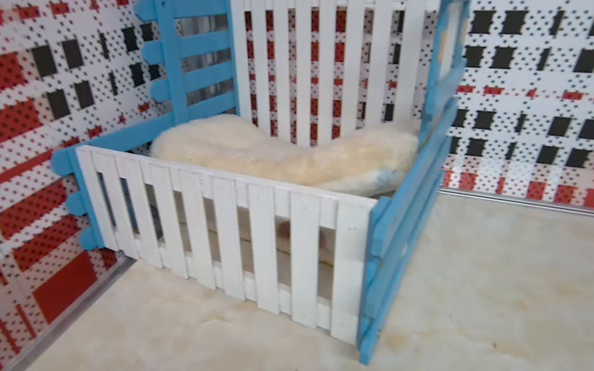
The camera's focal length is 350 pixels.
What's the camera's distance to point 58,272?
12.1 in
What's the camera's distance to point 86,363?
9.2 in
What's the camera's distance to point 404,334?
10.5 in
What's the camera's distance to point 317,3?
16.9 in
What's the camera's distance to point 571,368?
9.9 in
